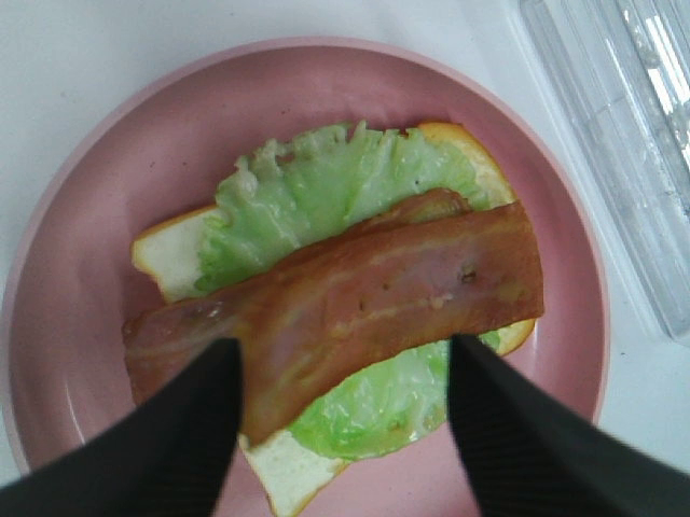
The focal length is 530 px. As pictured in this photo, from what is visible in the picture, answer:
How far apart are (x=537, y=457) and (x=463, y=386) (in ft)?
0.11

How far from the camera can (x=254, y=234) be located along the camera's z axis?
0.17 meters

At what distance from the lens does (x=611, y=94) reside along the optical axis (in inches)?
9.53

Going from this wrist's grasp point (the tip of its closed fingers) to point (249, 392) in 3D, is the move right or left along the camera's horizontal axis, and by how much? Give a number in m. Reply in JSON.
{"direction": "left", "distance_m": 0.026}

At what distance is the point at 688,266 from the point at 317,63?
0.20 m

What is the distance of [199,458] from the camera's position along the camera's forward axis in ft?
0.29

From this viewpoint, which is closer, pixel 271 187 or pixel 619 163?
pixel 271 187

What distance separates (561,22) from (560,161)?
61mm

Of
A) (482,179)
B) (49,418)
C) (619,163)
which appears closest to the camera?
(49,418)

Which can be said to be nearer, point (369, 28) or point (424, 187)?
point (424, 187)

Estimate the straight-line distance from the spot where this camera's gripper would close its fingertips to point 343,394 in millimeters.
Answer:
66

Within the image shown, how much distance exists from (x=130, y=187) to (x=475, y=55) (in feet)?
0.49

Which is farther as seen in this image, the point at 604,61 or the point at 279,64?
the point at 604,61

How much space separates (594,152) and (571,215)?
5.2 cm

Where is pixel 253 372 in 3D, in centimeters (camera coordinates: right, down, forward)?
(-2.5, 3.9, 15.2)

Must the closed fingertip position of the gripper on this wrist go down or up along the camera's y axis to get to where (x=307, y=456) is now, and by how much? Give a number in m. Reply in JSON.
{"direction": "down", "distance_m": 0.045}

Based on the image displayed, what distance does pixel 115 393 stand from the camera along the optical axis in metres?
0.18

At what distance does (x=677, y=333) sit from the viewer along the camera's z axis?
254 millimetres

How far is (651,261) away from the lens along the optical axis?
0.816 ft

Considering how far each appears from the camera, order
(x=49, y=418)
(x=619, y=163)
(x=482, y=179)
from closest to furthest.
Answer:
(x=49, y=418), (x=482, y=179), (x=619, y=163)

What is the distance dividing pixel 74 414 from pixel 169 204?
0.07 meters

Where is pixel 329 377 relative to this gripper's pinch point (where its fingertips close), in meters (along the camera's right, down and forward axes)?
(-0.004, 0.010, 0.036)

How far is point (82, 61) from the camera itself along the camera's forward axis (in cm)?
18.9

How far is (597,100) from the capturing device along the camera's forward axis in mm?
240

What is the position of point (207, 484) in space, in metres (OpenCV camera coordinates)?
(-0.024, 0.044, 0.094)

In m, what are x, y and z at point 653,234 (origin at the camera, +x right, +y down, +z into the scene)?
(0.142, 0.000, 0.246)

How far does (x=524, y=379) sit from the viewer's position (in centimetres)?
9.7
